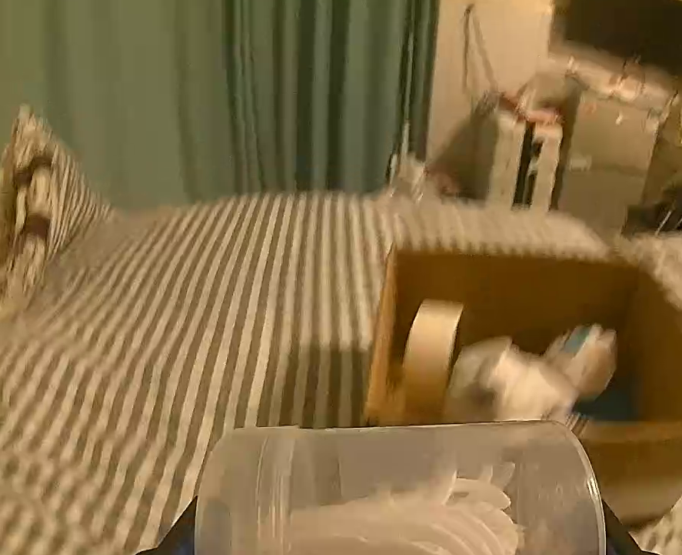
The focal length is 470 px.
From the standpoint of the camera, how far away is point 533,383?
0.272 meters

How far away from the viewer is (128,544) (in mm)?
246

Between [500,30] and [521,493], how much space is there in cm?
219.3

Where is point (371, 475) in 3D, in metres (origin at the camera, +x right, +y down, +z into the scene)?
(0.006, 0.040, 0.091)

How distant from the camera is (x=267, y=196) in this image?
70.7cm

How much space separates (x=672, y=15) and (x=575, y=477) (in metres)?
2.447

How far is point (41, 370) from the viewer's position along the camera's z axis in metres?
0.348

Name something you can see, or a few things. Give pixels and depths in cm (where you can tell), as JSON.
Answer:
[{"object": "clear plastic cylindrical jar", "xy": [397, 540]}, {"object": "striped pillow", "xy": [39, 186], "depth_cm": 46.6}, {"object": "grey-and-white striped bedsheet", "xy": [108, 349], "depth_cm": 40.5}, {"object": "beige tape roll", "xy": [433, 349], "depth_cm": 30.5}, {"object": "wall-mounted black TV", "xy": [633, 17], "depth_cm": 162.7}]

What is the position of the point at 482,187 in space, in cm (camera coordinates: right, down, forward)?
(55.7, -37.9, 184.3)

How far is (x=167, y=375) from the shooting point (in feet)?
1.252

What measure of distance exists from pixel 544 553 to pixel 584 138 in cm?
191.5

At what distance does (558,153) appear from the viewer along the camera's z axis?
164.9 centimetres

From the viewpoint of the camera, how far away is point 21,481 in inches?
10.04

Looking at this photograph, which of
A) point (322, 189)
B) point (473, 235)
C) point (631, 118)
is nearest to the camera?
point (473, 235)

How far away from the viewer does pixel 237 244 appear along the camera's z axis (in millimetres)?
579

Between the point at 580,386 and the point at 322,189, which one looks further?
the point at 322,189

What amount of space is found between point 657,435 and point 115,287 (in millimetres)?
526

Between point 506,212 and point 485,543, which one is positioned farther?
point 506,212
